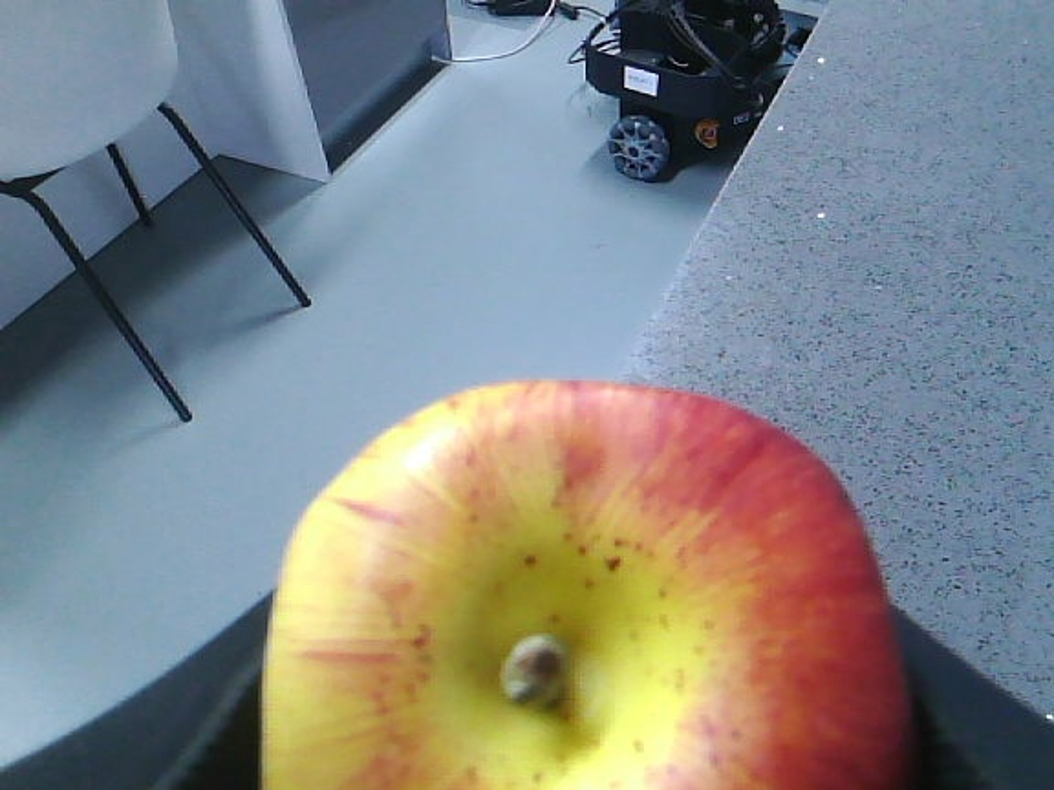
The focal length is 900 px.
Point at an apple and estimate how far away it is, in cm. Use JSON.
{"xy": [582, 629], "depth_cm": 8.9}
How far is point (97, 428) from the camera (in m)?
1.70
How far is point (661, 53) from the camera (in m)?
2.10
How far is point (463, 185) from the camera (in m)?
2.18
